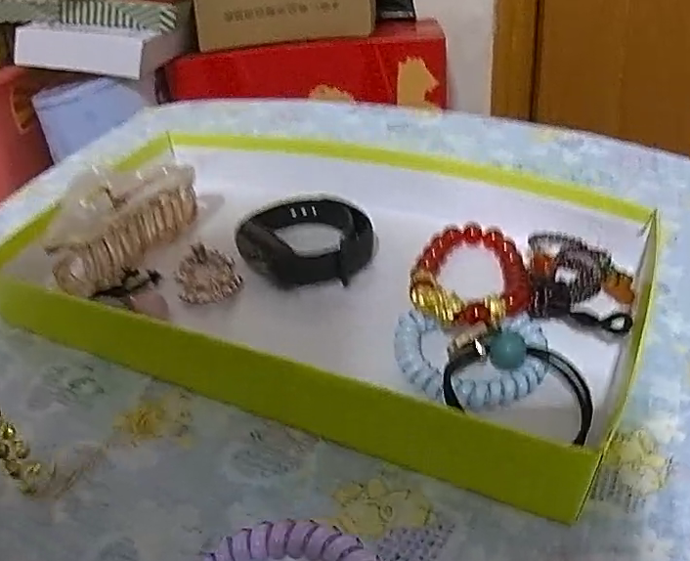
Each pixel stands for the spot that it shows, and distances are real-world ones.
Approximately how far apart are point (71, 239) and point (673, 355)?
254 millimetres

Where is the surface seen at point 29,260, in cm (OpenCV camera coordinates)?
(-16.1, -1.9, 28.1)

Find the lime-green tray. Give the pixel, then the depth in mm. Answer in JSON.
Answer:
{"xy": [278, 385], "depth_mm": 181}

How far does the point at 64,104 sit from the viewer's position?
29.75 inches

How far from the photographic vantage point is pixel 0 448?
164 mm

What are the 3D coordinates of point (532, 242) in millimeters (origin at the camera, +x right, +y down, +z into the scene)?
(81, -19, 255)

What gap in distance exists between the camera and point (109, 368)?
0.226 metres

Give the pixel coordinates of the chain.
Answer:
(23,463)

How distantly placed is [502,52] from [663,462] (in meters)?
0.885

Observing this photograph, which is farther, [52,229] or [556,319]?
[52,229]

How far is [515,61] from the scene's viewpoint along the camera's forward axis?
0.926 m

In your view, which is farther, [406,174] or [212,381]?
[406,174]

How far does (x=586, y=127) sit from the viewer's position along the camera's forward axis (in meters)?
0.957

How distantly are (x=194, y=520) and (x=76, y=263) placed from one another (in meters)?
0.141

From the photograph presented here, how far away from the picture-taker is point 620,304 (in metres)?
0.232

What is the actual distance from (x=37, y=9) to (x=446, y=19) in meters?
0.615

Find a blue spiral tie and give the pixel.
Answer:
(418,366)

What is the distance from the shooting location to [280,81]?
0.828 m

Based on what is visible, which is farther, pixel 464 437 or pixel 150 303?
pixel 150 303

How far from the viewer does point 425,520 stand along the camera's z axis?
0.522 feet
